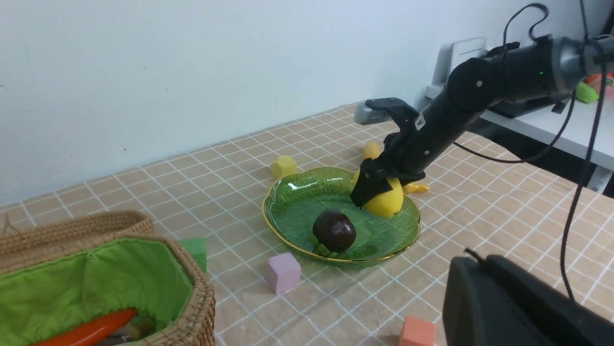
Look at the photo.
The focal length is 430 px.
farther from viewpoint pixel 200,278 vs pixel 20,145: pixel 20,145
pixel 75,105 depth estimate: 70.5 cm
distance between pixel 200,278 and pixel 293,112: 68.2 cm
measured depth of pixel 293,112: 105.7 cm
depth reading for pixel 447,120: 50.4 cm
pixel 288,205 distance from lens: 73.5 cm
